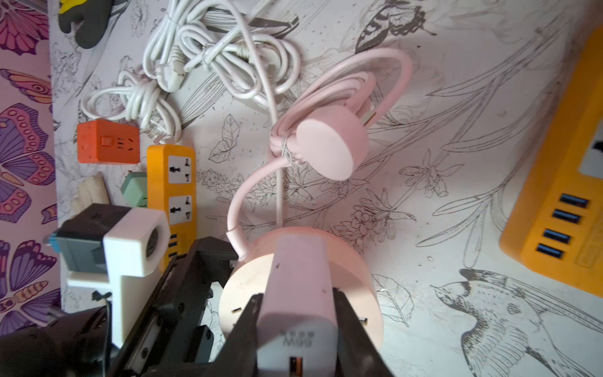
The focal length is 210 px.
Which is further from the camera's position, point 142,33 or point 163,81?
point 142,33

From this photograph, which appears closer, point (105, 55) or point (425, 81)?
point (425, 81)

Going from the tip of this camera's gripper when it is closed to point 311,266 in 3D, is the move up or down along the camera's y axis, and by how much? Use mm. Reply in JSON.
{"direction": "up", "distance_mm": 17}

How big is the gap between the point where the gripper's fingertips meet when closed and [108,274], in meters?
0.118

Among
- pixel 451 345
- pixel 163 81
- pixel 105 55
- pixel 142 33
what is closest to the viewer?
pixel 451 345

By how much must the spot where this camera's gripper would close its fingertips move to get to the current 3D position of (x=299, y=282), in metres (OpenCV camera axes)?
(0.001, -0.015, -0.012)

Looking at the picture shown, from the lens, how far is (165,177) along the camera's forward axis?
0.267 metres

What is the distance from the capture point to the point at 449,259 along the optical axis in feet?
0.588

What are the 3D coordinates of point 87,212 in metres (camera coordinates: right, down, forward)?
(-0.127, 0.016, 0.129)

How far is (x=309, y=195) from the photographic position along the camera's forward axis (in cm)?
23.3

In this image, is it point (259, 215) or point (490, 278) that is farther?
point (259, 215)

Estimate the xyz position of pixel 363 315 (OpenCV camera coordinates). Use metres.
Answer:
(0.040, 0.072, 0.124)

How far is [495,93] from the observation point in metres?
0.165

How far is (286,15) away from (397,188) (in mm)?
214

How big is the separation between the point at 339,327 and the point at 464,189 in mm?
165

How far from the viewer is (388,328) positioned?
0.658ft

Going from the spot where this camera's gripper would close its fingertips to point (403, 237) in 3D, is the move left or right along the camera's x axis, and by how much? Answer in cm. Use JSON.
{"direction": "right", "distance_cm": 9.8}

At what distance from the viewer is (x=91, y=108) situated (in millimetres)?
330

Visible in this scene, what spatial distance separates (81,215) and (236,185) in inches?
6.19

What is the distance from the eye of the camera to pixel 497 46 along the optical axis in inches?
6.43

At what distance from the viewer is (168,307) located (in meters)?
0.153

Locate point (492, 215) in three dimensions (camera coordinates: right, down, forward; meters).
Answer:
(0.155, 0.023, 0.167)

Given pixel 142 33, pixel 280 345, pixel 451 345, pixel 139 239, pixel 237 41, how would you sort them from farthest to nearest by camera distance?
pixel 142 33
pixel 237 41
pixel 451 345
pixel 139 239
pixel 280 345

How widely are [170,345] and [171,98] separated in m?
0.310

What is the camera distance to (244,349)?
0.066 m

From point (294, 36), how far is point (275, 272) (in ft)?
0.785

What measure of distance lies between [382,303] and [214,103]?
29.9cm
